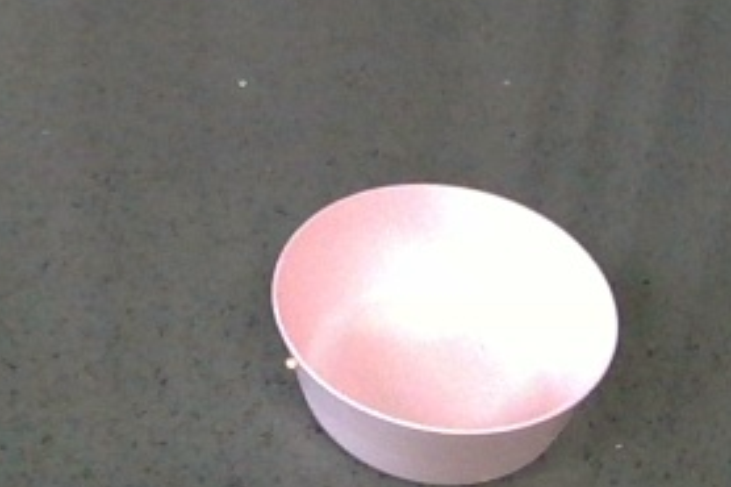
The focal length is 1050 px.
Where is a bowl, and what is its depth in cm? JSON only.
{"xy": [448, 322], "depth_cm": 43.2}
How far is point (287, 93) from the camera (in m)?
0.584
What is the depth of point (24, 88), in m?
0.586
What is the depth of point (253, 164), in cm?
52.5
